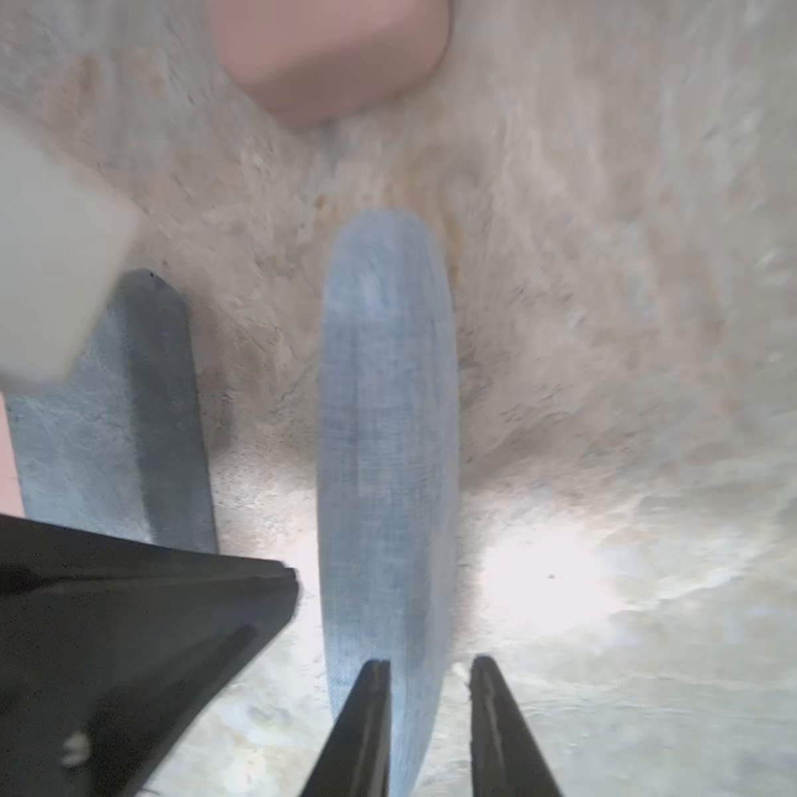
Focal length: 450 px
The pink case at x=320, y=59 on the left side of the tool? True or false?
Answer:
True
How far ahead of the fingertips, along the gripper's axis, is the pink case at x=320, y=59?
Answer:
9.7 centimetres
